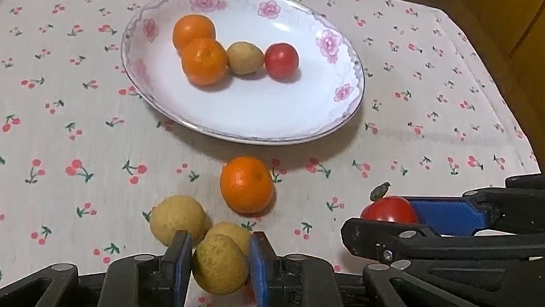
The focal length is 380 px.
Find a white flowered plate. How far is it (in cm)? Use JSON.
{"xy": [249, 121], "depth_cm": 26.8}
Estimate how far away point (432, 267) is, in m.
0.102
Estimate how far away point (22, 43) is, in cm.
29.3
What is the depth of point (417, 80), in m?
0.336
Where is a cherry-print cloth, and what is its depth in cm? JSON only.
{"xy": [22, 141], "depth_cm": 23.4}
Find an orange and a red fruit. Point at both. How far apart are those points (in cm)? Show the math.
Orange: at (246, 185), depth: about 21.8 cm
Red fruit: at (281, 60), depth: about 28.3 cm
Gap in the image plane: about 9.6 cm
Depth gap = 28.3 - 21.8 = 6.5 cm
Distance = sqrt(gap in the image plane^2 + depth gap^2) = sqrt(9.6^2 + 6.5^2) = 11.6 cm
